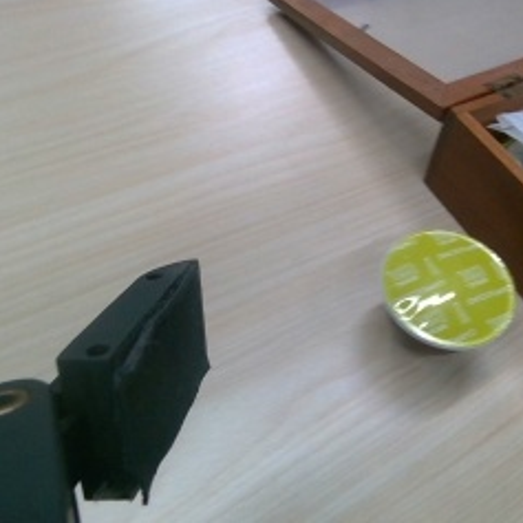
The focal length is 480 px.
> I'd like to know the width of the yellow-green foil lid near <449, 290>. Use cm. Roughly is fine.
5 cm
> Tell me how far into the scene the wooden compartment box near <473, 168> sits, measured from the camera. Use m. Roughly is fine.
0.22 m
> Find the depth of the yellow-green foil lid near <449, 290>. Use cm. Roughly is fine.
19 cm
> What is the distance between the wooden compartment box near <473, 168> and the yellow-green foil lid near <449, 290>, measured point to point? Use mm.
67 mm
